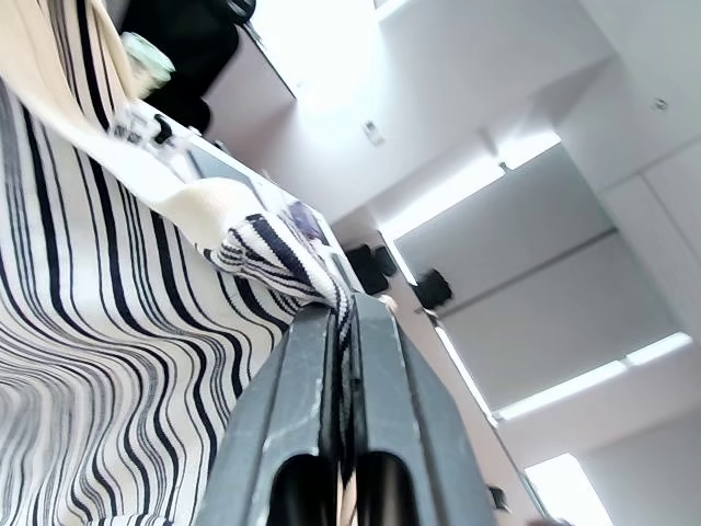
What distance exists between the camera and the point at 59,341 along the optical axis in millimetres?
141

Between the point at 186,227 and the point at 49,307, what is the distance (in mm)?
89

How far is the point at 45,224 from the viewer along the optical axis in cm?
12.2

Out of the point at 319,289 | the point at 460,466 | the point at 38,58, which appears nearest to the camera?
the point at 460,466

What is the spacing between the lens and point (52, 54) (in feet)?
0.375

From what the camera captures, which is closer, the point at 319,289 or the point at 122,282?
the point at 319,289

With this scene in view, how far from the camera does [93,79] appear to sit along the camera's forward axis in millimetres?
129

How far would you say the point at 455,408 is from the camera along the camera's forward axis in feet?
0.204

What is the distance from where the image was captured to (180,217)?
0.088 m

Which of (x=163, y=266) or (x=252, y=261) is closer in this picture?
(x=252, y=261)

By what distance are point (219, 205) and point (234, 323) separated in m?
0.058

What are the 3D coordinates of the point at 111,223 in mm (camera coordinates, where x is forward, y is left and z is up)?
(123, 88, 22)

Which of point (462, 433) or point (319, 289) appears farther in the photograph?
point (319, 289)

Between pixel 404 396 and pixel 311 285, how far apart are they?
35 mm

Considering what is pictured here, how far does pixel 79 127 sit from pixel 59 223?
3.6cm

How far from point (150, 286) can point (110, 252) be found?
19mm

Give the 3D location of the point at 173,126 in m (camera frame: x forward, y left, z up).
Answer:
(0.153, 0.080, 0.072)

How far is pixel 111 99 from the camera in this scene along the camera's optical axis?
13.1 cm

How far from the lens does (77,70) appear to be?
12.5 cm

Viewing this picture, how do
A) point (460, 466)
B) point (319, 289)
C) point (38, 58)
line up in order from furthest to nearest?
point (38, 58)
point (319, 289)
point (460, 466)

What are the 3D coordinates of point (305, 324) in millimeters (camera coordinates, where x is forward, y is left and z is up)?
(75, 10, -10)

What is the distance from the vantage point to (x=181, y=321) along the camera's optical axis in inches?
5.17
